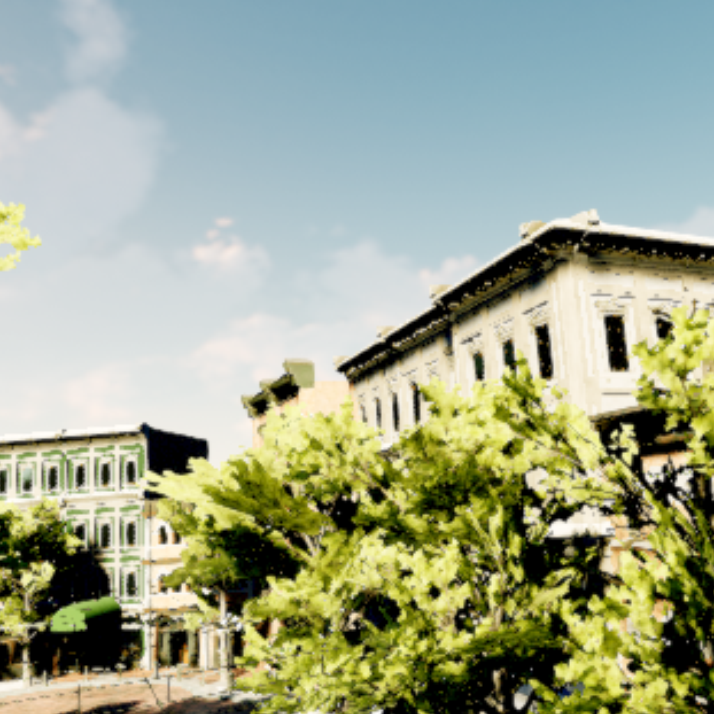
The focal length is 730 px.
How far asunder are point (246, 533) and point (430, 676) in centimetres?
963

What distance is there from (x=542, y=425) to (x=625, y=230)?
30.1 ft

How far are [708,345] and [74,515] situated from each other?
152 feet

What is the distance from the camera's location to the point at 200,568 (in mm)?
38810

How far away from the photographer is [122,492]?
47.0m

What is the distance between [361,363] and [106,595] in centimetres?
2685

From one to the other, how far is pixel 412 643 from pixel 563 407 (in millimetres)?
4318

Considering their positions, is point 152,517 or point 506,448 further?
point 152,517

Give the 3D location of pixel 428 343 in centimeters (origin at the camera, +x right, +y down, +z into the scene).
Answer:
(248, -39, 2390)

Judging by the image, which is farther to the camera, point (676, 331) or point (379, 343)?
point (379, 343)

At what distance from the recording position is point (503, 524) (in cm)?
1038

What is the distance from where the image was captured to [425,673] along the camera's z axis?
1081 centimetres

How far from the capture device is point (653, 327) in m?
17.3

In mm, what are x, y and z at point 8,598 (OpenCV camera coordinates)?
(-18580, 13265, 42580)

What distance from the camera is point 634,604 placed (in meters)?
7.90

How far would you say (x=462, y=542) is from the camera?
11.6 metres

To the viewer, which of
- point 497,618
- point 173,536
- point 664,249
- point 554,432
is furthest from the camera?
point 173,536

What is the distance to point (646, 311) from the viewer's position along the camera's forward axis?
17068 millimetres

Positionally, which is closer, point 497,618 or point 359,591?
point 497,618

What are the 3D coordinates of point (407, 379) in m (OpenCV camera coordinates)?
(1.93, 0.86, 25.55)

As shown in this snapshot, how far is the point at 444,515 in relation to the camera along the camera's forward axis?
39.7 ft

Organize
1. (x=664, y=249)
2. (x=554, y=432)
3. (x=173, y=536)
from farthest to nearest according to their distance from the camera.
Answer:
(x=173, y=536) → (x=664, y=249) → (x=554, y=432)

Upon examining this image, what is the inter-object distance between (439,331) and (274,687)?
11157 mm
